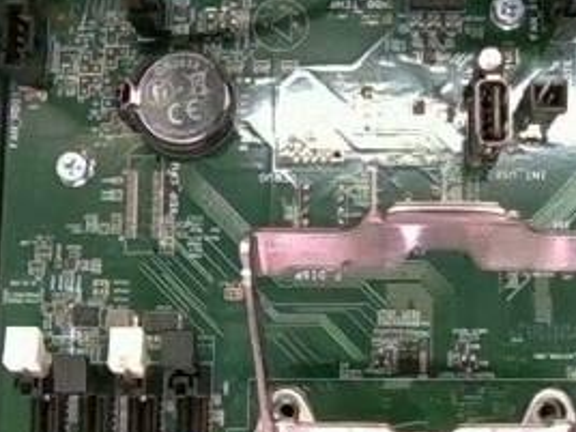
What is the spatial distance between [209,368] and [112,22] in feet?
0.264

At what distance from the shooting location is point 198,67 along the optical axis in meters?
0.188

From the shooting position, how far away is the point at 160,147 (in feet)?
0.619

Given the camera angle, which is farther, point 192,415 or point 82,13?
point 82,13

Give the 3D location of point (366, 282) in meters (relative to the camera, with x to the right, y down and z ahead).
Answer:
(0.017, 0.014, 0.181)

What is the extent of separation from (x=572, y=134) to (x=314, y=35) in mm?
61

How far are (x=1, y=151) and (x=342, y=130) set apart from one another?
75 millimetres

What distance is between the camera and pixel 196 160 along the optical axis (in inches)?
7.49

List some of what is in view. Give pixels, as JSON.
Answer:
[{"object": "cpu cover", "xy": [439, 222]}]

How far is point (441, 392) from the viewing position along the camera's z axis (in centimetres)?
17.5

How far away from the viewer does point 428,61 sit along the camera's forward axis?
0.623 ft

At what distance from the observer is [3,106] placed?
196 mm

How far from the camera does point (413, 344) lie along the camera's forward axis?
178 millimetres

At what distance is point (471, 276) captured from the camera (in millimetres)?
179

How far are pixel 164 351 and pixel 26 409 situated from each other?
3.6 centimetres

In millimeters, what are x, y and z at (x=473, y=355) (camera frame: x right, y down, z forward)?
(39, 30, 176)
